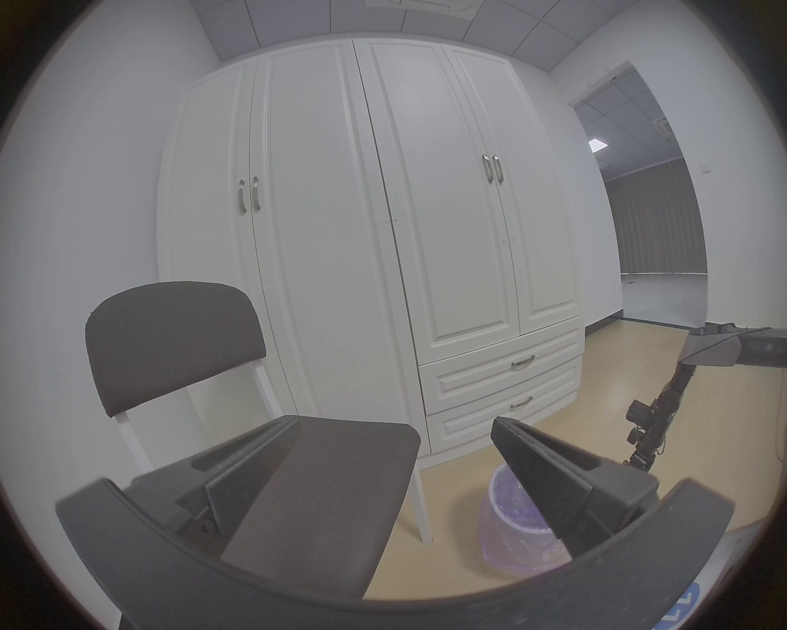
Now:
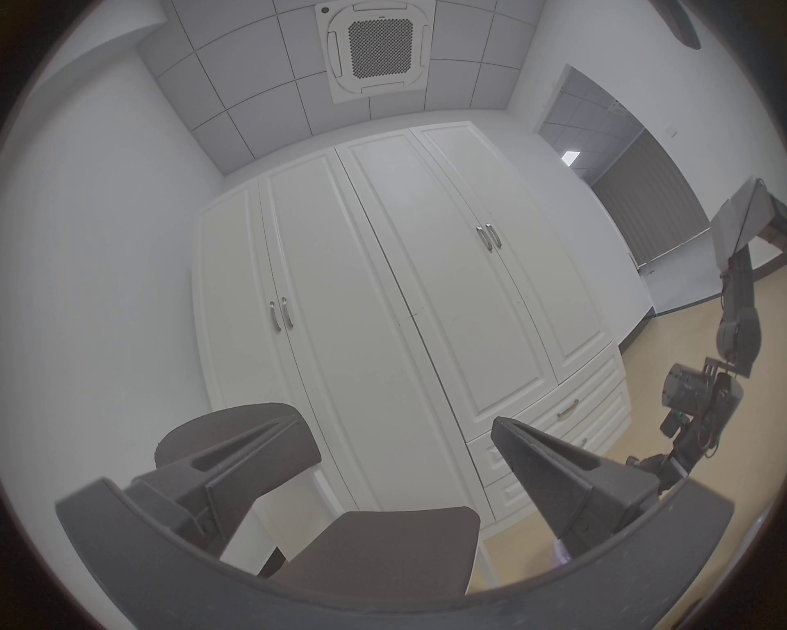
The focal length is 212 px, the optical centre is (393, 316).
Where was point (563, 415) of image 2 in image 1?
[517, 366]
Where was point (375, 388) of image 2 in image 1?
[336, 288]
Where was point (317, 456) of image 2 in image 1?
[262, 350]
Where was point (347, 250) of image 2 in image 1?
[338, 139]
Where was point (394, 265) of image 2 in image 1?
[386, 165]
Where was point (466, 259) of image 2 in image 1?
[463, 181]
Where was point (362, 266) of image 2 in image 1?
[350, 158]
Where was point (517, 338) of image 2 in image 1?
[493, 276]
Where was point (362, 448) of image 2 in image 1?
[311, 350]
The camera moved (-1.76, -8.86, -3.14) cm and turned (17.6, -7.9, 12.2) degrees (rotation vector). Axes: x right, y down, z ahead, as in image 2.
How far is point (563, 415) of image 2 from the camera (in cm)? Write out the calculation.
In image 1: (517, 366)
Lens distortion: too large to triangulate
Depth ≈ 59.3 cm
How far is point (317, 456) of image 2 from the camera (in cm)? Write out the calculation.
In image 1: (262, 350)
Lens distortion: too large to triangulate
Depth ≈ 49.3 cm
